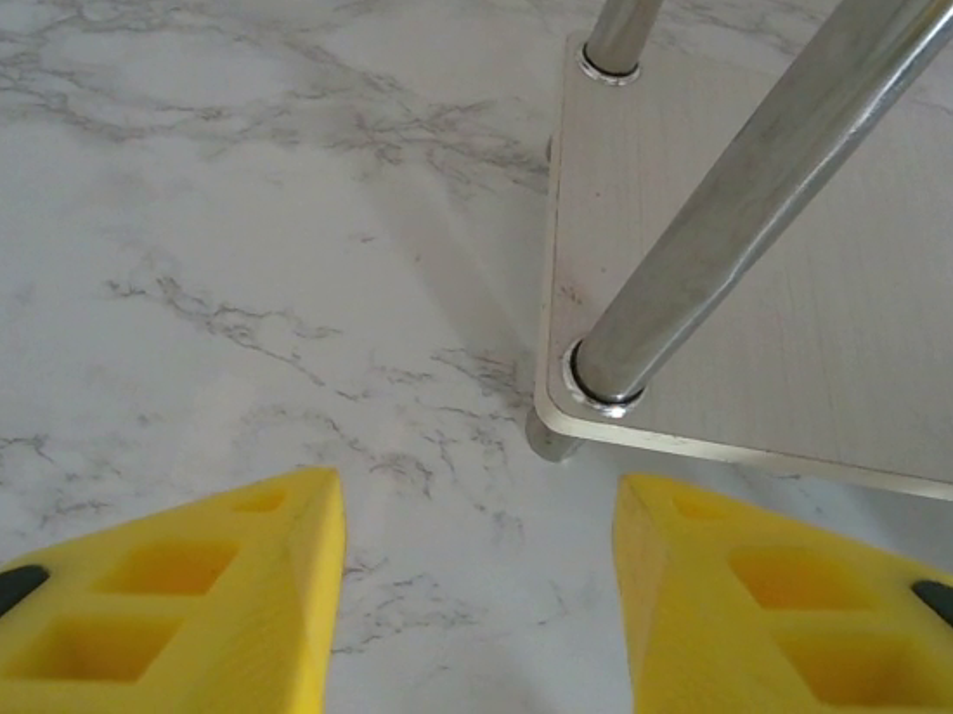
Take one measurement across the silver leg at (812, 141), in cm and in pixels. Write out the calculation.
Actual size ≈ 1.9 cm
Opposite edges: (765, 101), (839, 165)
Apparent size = √((839 - 765)² + (165 - 101)²) = 98 px
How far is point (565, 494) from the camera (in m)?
0.276
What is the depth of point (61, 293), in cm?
27.8
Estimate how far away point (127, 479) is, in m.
0.247
